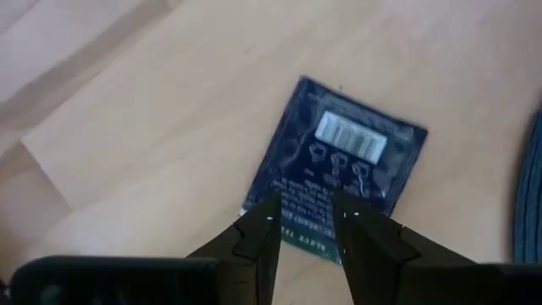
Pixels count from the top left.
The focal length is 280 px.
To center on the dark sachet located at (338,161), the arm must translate right.
